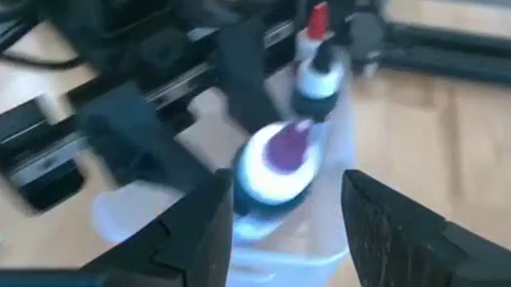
Question: Report fingertip-to-cap at (288, 145) range. (Unit: m) Use a full sentence.
Answer: The distance separating the cap at (288, 145) from the fingertips is 0.029 m.

